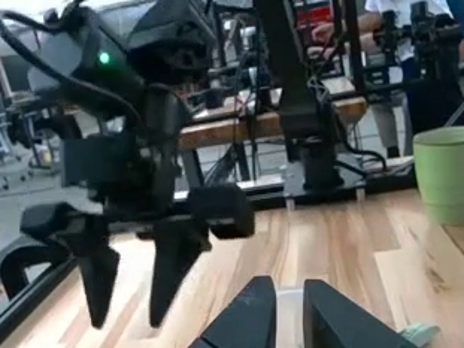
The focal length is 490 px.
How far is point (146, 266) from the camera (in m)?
0.65
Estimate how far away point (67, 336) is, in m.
0.52
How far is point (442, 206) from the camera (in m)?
0.58
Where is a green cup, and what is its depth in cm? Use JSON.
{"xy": [452, 148], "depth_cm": 54.4}
